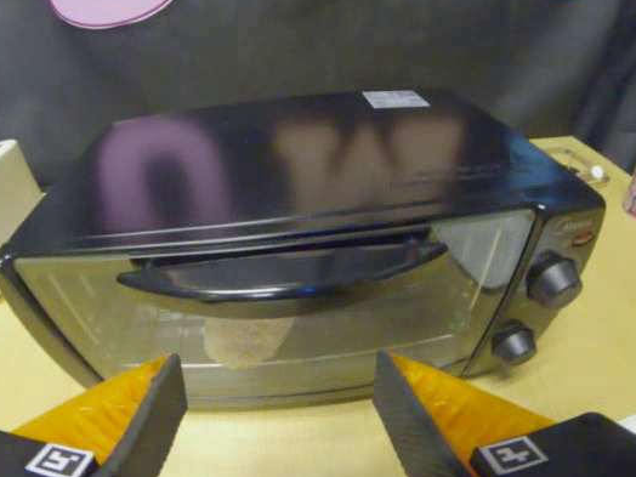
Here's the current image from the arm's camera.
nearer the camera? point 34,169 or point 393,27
Comparing point 34,169 and point 393,27, the smaller distance from the camera belongs to point 393,27.
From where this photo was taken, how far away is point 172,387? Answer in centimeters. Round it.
The estimated depth of point 172,387 from the camera is 13 cm.
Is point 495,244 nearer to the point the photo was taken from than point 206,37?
Yes
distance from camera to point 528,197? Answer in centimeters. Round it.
From the lens, point 528,197 is about 18 cm away.
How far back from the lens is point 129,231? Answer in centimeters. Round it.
Point 129,231 is at a depth of 17 cm.
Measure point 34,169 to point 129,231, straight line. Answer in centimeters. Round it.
From point 34,169 to point 129,231 it is 65 cm.
